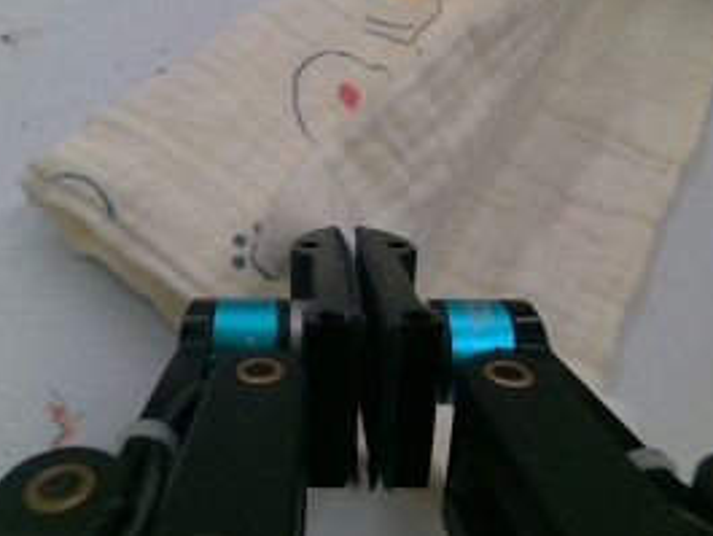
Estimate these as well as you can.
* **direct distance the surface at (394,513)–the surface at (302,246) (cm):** 6.2
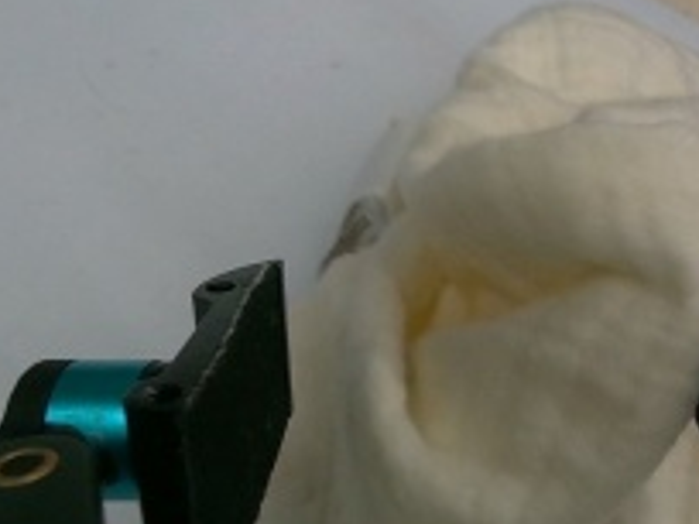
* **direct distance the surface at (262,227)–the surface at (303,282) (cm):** 1.9
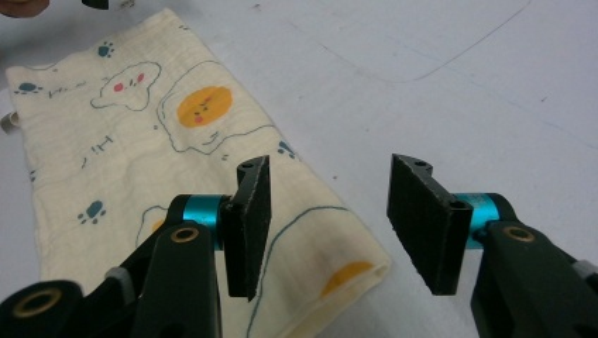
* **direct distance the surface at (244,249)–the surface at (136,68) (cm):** 23.7
